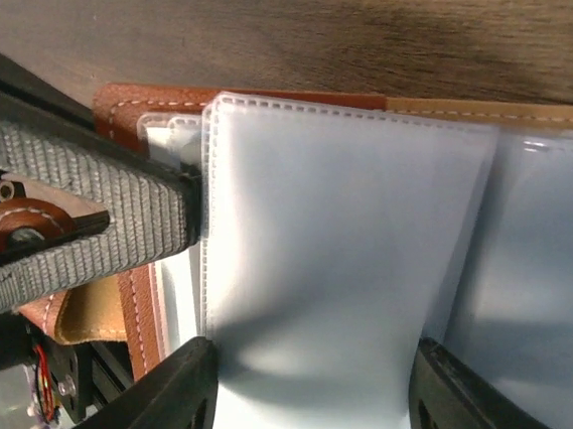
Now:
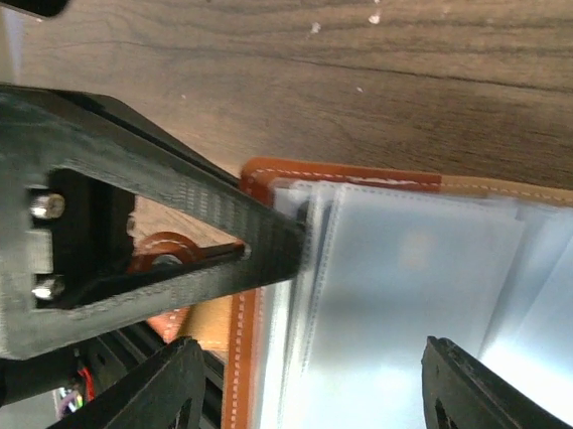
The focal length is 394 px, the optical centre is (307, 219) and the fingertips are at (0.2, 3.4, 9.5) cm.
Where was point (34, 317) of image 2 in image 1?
out of view
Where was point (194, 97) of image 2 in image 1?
[106, 17]
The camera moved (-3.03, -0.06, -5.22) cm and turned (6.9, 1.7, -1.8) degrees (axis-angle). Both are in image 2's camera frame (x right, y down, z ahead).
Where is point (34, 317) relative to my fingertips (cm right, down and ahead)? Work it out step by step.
In image 1: out of view, so can't triangulate
Depth ≈ 9.6 cm
Right of the camera = (x - centre x) * depth / focal length = (34 - 307) * 9.6 / 394 = -6.7 cm
Down from the camera = (y - centre y) * depth / focal length = (317 - 219) * 9.6 / 394 = 2.4 cm
From the fingertips = (right, down, depth) - fingertips = (-6.7, 2.4, 9.6) - (0.2, 3.4, 9.5) = (-6.9, -1.0, 0.1) cm
Would closing now pinch that exact spot? no
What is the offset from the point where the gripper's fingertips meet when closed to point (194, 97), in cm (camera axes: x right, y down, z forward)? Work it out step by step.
In image 1: (106, 17)
Lens distortion: small
With the camera's turn undone = (106, 17) rotated by (-6.9, -1.7, 1.8) degrees = (108, 65)
Disparity in x = 108 - 194 = -86 px
Pixels from centre = 108 - 307 = -199 px
Depth = (focal length * move right - pixels from centre * move ahead) / disparity = (394 * (-3.03) - (-199) * (-5.22)) / (-86) = (-1193.82 - 1038.78) / (-86) = -2232.6 / (-86) = 26.0 cm
Right of the camera = (x - centre x) * depth / focal length = (194 - 307) * 26.0 / 394 = -7.5 cm
Down from the camera = (y - centre y) * depth / focal length = (97 - 219) * 26.0 / 394 = -8.1 cm
From the fingertips = (right, down, depth) - fingertips = (-7.5, -8.1, 26.0) - (0.2, 3.4, 9.5) = (-7.7, -11.5, 16.5) cm
Would closing now pinch that exact spot? no
